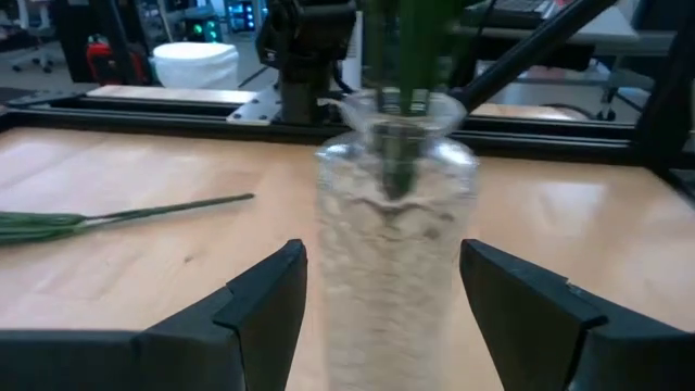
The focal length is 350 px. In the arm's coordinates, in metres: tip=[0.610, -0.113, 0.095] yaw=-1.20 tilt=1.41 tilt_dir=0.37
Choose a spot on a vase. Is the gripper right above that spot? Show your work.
Vase: pixel (397, 255)
Going straight down, the gripper lands at: (382, 260)
Gap right in the picture: about 0.005 m
Gap up in the picture: about -0.001 m
Picture right, in the arm's axes = (cos(yaw), sin(yaw)) = (cos(-1.20), sin(-1.20)) = (0.362, -0.932)
Picture up, in the arm's axes = (-sin(yaw), cos(yaw)) = (0.932, 0.362)
Move = gap right * picture right + gap up * picture up = 0.005 * (0.362, -0.932) + (-0.001) * (0.932, 0.362) = (0.001, -0.005) m
New position = tip + move = (0.610, -0.113) + (0.001, -0.005) = (0.611, -0.118) m
Length of the move = sqrt(0.001^2 + (-0.005)^2) = 0.005 m
Lined up (within 0.02 m)? 0.005 < 0.02, so yes
